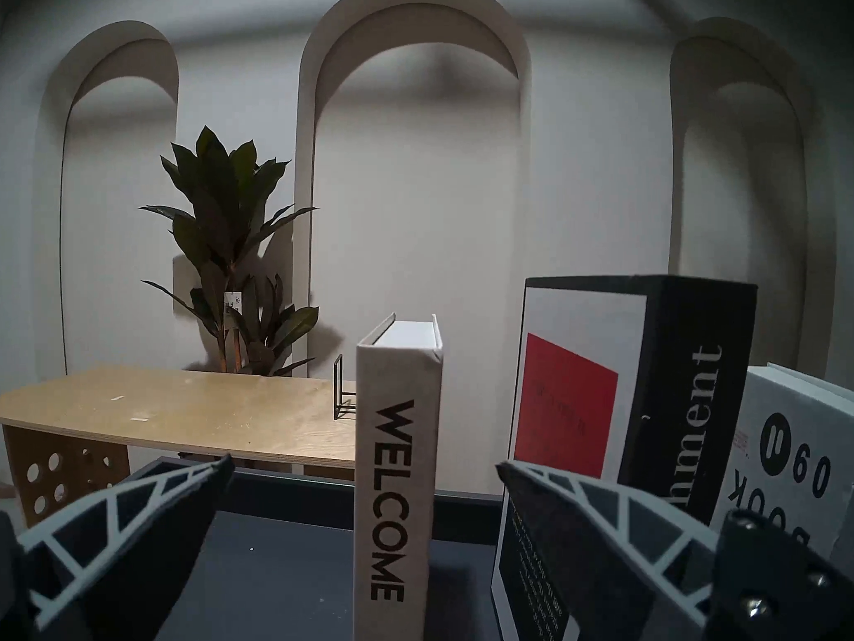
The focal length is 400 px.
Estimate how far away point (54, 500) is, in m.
1.103
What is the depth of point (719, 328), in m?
0.124
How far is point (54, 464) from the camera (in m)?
1.127
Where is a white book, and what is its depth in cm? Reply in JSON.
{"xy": [400, 357], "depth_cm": 13.8}
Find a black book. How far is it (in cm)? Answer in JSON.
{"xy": [631, 374], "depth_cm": 14.2}
